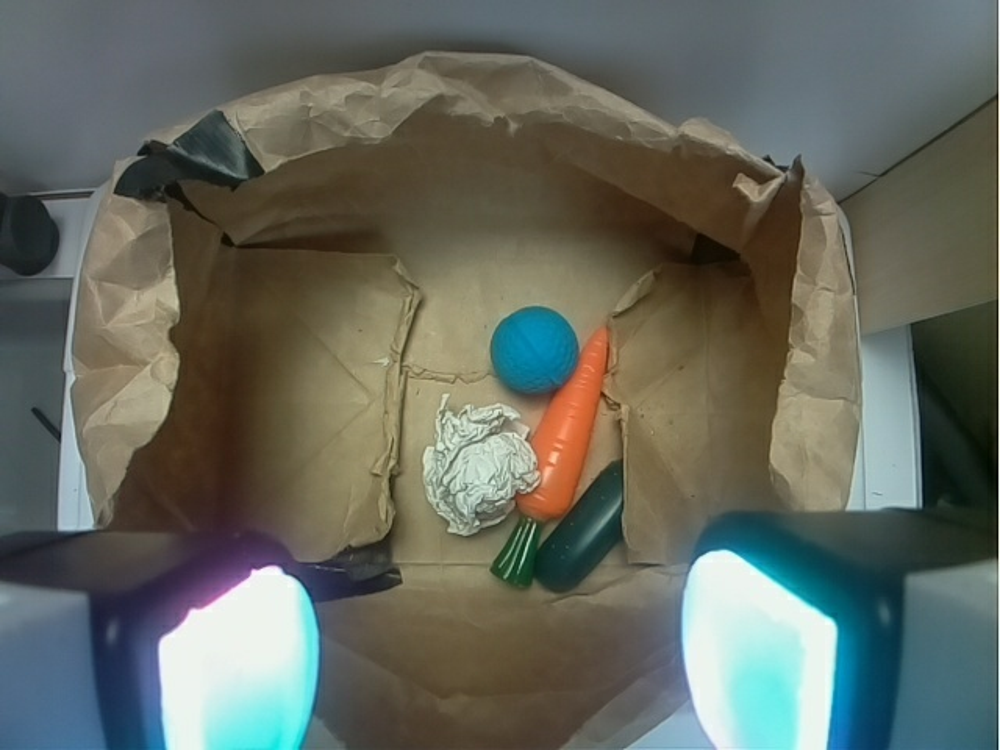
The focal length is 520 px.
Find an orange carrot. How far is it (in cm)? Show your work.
Position in the image: (566, 425)
Edges: (516, 585), (594, 334)
Span in pixels = sqrt((594 - 516)^2 + (585 - 334)^2) = 263 px
Physical span: about 12.3 cm
Depth = focal length * physical span / span in pixels = 520 * 12.3 / 263 = 24.3 cm
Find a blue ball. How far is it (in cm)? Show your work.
Position in the image: (536, 347)
Edges: (489, 350), (578, 350)
Span in pixels = 578 - 489 = 89 px
Physical span: about 3.9 cm
Depth = focal length * physical span / span in pixels = 520 * 3.9 / 89 = 22.8 cm
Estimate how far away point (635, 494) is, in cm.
23.5
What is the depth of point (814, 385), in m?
0.140
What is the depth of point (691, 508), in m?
0.241
